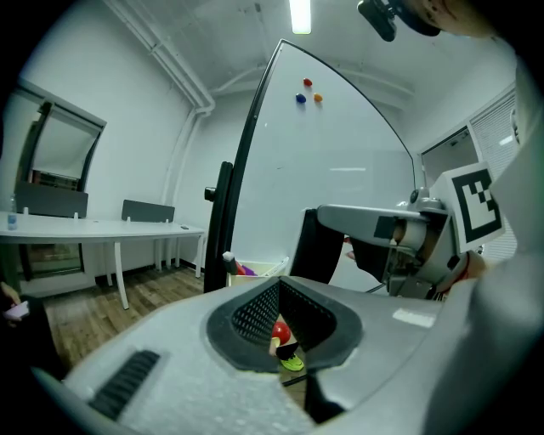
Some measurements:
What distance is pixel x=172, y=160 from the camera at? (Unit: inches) Roughly 63.7 inches.
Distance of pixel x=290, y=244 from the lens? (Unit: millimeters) I'd estimate 256 millimeters.
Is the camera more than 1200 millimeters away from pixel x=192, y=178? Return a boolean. True
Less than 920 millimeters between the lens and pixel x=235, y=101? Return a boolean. False
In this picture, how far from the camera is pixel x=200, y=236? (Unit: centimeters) It's about 174.0 centimeters away.
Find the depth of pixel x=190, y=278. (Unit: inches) Somewhere near 63.9 inches.
